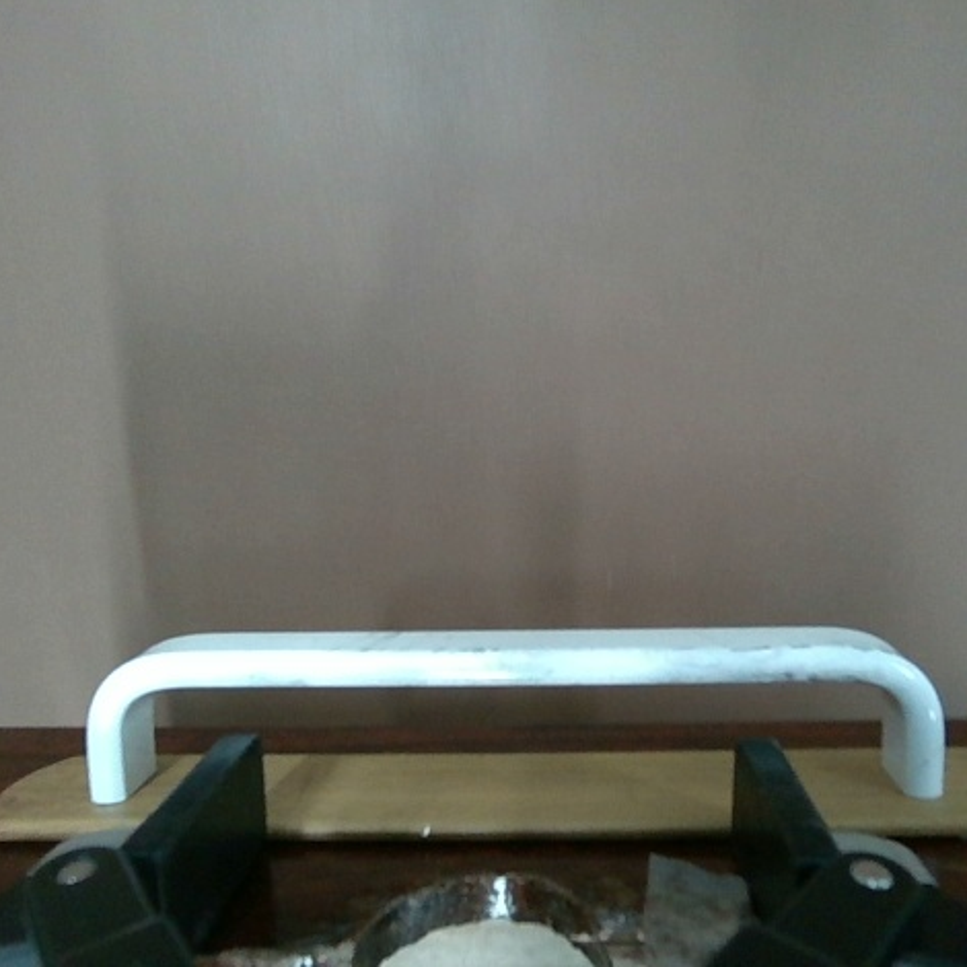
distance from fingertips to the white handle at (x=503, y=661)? About 2.5 cm.
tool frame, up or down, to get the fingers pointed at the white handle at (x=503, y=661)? Up.
